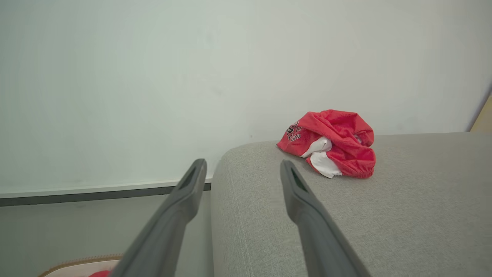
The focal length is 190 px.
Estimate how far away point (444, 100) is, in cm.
88.0
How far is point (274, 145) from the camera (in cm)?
48.7
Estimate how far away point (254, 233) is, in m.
0.28
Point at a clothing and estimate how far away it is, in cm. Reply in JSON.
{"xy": [330, 137], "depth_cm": 34.1}
